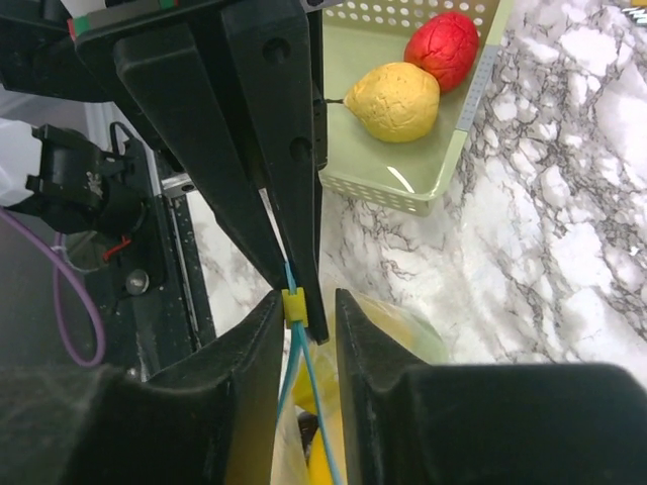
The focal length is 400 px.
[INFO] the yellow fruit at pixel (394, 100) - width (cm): 7
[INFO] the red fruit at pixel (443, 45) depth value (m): 0.36
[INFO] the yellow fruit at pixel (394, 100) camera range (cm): 35
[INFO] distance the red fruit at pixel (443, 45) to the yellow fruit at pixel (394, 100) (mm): 69
